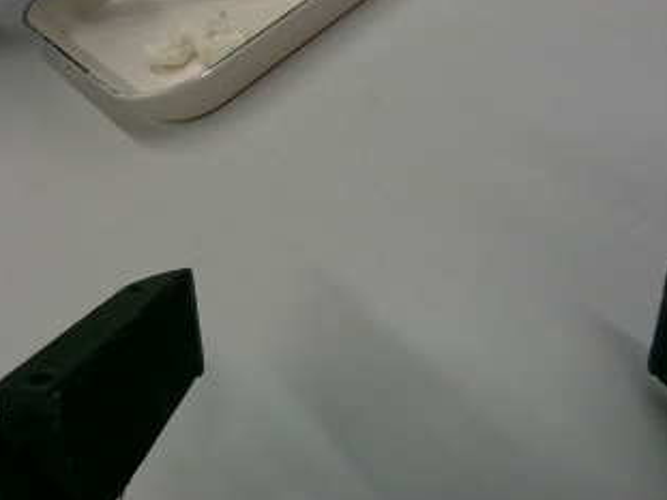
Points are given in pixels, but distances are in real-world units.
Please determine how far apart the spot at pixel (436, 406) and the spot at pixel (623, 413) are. Measured point to point, the spot at pixel (436, 406) and the spot at pixel (623, 413) are 3.9 centimeters apart.
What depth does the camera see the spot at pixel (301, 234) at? Measured from the camera, the spot at pixel (301, 234) is 14.2 centimeters away.
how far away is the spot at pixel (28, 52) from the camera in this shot The spot at pixel (28, 52) is at a depth of 26.2 centimeters.
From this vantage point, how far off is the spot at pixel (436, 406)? The camera sees the spot at pixel (436, 406) at a depth of 10.3 centimeters.
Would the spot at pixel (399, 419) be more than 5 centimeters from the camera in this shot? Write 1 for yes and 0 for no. 1
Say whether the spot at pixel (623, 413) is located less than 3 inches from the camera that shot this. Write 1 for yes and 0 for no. 0
